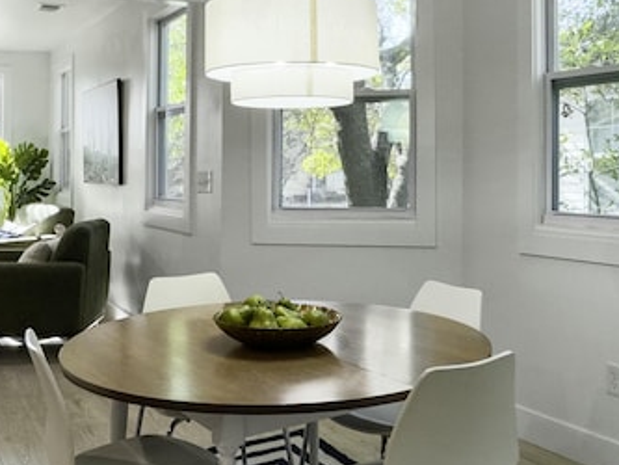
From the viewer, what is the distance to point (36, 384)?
421cm

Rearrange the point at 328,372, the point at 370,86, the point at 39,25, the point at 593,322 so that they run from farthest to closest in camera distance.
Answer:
the point at 39,25, the point at 370,86, the point at 593,322, the point at 328,372

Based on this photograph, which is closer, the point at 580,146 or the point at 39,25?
the point at 580,146

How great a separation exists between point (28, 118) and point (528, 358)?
6418 mm

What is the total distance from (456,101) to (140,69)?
2.60m

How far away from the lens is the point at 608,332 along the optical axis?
9.46 feet

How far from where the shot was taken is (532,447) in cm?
322

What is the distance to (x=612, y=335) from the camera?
2.87 metres

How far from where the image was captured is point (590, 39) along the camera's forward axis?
2.95 metres

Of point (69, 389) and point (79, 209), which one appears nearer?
point (69, 389)

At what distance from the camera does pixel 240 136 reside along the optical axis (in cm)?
381

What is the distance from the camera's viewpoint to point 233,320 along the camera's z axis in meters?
2.03

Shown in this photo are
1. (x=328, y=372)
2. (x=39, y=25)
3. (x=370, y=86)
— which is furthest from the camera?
(x=39, y=25)

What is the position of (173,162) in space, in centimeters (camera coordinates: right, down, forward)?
(-88, -46, 483)

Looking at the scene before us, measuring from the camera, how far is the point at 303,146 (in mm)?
3810

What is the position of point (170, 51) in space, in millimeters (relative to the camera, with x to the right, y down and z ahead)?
(-927, -1209, 4911)

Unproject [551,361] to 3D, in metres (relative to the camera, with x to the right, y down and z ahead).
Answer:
(1.02, 0.54, 3.14)

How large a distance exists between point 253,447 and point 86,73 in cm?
436

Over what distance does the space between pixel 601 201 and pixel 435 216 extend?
2.65ft

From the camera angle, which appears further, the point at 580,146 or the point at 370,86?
the point at 370,86

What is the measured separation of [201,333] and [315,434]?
62 cm

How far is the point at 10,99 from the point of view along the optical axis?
311 inches

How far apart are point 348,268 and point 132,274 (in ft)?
7.31
